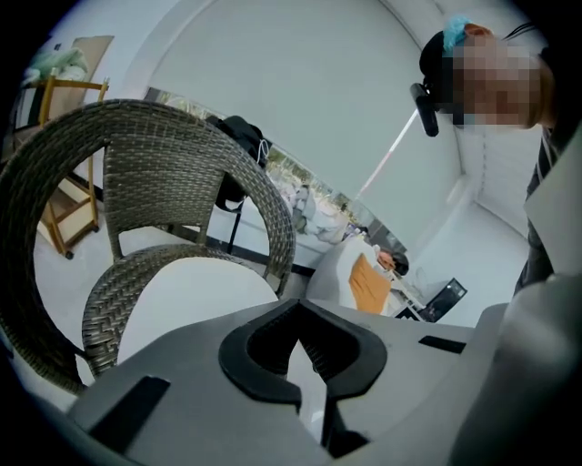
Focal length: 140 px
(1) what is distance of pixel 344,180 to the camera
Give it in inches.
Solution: 40.0 in
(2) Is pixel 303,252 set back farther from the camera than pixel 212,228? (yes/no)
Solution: yes
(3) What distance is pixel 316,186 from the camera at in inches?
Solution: 44.5 in
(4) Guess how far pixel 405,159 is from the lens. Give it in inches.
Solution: 40.6 in
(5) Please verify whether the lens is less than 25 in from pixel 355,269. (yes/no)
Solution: no
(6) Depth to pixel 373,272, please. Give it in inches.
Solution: 37.4 in
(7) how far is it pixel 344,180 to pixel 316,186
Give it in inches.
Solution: 9.4 in
